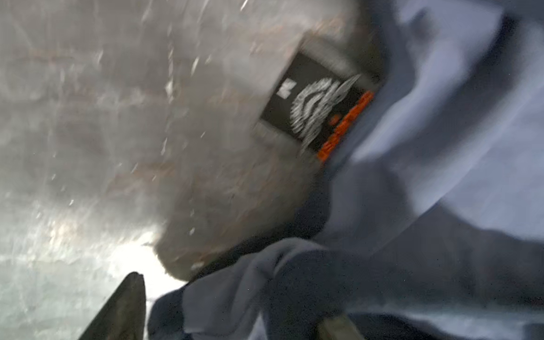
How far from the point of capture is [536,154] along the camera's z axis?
0.157m

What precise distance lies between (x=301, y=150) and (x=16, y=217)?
11.2 cm

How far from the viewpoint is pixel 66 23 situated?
92 millimetres

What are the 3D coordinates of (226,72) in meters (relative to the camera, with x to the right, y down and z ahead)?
(-0.017, -0.035, 0.114)

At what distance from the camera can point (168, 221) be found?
0.123 meters

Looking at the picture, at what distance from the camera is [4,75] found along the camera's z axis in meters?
0.090

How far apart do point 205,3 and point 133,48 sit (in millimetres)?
31

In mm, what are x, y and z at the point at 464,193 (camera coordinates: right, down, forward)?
(82, 8, 156)

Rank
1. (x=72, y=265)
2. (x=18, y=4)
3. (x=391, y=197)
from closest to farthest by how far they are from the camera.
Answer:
(x=18, y=4) → (x=72, y=265) → (x=391, y=197)

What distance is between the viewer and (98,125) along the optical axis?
0.343 ft

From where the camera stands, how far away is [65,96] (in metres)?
0.098

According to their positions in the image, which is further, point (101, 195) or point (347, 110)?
point (347, 110)

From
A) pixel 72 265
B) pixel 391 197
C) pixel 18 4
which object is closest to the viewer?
pixel 18 4

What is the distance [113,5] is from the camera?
0.312 feet

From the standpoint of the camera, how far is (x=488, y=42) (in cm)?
13.5

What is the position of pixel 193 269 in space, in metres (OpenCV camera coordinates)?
(-0.033, 0.038, 0.132)

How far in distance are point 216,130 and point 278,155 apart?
2.7cm

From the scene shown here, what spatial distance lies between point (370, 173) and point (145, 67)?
0.099 metres

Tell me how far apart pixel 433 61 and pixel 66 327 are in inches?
6.87

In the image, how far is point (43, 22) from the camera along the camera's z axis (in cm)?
8.9

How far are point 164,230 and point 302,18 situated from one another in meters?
0.095

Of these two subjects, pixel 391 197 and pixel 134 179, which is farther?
pixel 391 197

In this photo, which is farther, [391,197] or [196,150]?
[391,197]
